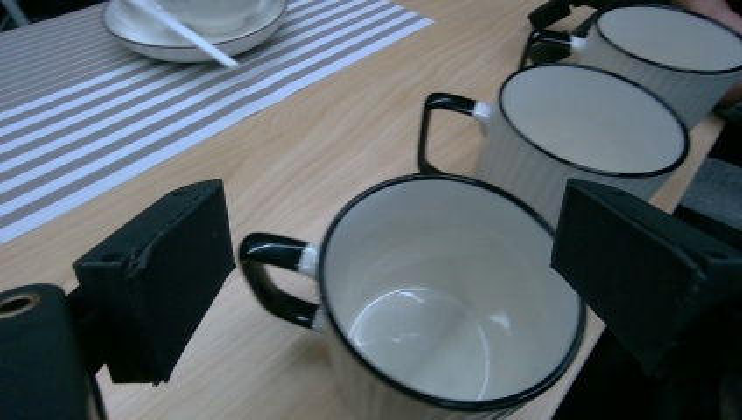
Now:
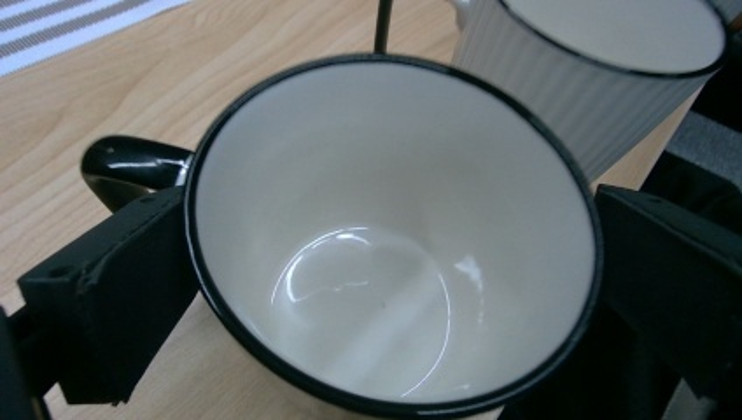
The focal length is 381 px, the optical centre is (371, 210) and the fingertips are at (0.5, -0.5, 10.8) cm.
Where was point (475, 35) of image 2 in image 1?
[494, 145]
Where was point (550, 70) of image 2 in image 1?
[550, 174]
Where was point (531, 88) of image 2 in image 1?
[536, 187]
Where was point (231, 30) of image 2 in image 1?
[299, 128]
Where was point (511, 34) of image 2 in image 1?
[520, 147]
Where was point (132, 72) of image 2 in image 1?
[227, 166]
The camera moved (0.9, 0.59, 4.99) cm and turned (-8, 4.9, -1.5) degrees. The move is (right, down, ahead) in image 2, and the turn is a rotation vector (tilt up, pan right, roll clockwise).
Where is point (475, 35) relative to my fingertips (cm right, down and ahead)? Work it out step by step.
Match in image 1: (494, 145)
Lens distortion: small
With the camera's turn undone = (494, 145) rotated by (8, -4.9, 1.5) degrees = (465, 94)
Parallax in y = 94 - 35 = 59 px
Pixels from centre = 94 - 210 = -116 px
Depth = (focal length * move down - pixels from centre * move ahead) / parallax = (381 * 0.59 - (-116) * 4.99) / 59 = (224.79 - (-578.84)) / 59 = 803.63 / 59 = 13.6 cm
Right of the camera = (x - centre x) * depth / focal length = (475 - 371) * 13.6 / 381 = 3.7 cm
Down from the camera = (y - centre y) * depth / focal length = (35 - 210) * 13.6 / 381 = -6.2 cm
From the fingertips = (right, down, depth) - fingertips = (3.7, -6.2, 13.6) - (0.5, -0.5, 10.8) = (3.2, -5.7, 2.8) cm
Between the fingers? no
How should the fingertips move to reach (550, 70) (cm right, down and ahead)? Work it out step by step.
Match in image 1: (550, 174)
Lens distortion: small
With the camera's turn undone = (550, 174) rotated by (8, -4.9, 1.5) degrees = (517, 126)
Parallax in y = 126 - 70 = 56 px
Pixels from centre = 126 - 210 = -84 px
Depth = (focal length * move down - pixels from centre * move ahead) / parallax = (381 * 0.59 - (-84) * 4.99) / 56 = (224.79 - (-419.16)) / 56 = 643.95 / 56 = 11.5 cm
Right of the camera = (x - centre x) * depth / focal length = (550 - 371) * 11.5 / 381 = 5.4 cm
Down from the camera = (y - centre y) * depth / focal length = (70 - 210) * 11.5 / 381 = -4.2 cm
From the fingertips = (right, down, depth) - fingertips = (5.4, -4.2, 11.5) - (0.5, -0.5, 10.8) = (4.9, -3.7, 0.7) cm
Between the fingers? no
